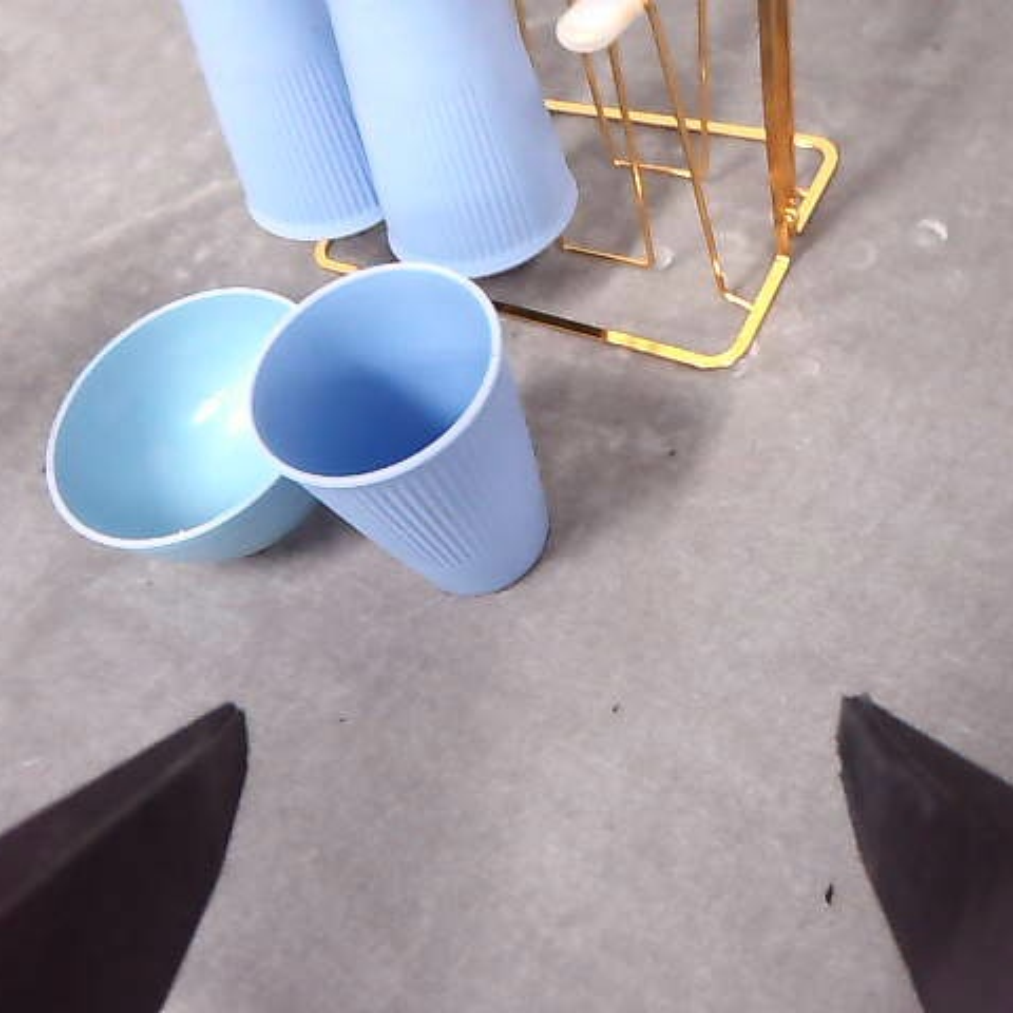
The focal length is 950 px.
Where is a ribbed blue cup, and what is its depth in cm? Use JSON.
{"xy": [387, 406], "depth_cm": 34.0}
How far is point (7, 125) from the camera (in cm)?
62.5
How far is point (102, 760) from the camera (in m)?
0.368
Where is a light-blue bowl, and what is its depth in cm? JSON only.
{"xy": [157, 463], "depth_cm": 40.9}
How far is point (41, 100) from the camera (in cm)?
62.9
